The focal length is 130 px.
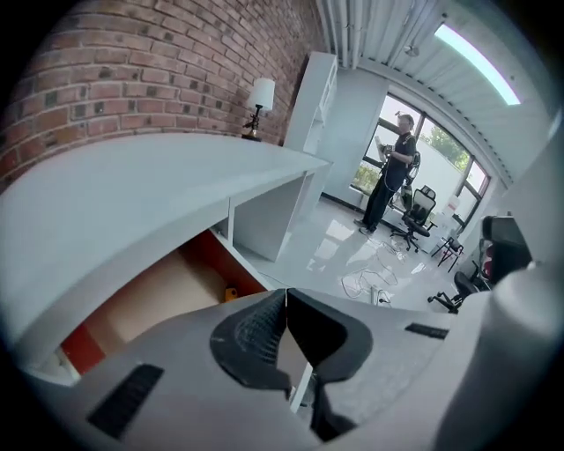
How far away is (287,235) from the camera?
1.30 metres

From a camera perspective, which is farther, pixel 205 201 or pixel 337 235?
pixel 337 235

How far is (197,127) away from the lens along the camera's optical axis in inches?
20.53

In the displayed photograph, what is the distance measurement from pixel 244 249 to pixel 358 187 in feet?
9.50

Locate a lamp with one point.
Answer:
[260, 93]

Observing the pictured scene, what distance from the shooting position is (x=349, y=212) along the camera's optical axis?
2.53 m

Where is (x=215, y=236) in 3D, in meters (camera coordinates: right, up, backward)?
(-0.120, -0.021, -0.217)

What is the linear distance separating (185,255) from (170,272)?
49 millimetres

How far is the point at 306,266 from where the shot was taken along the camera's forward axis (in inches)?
42.32

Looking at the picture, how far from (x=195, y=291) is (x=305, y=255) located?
3.400ft

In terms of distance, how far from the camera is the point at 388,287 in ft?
3.46

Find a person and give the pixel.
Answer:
[397, 168]

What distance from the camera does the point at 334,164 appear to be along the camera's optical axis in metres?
2.55

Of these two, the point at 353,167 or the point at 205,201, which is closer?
the point at 205,201

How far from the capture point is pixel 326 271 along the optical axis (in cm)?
107.7

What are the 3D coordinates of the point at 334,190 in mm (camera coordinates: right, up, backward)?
(1113, 756, -2791)

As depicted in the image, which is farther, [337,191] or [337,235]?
[337,191]

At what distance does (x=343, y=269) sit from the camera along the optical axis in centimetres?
114.3

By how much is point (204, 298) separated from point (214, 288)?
0.03 metres
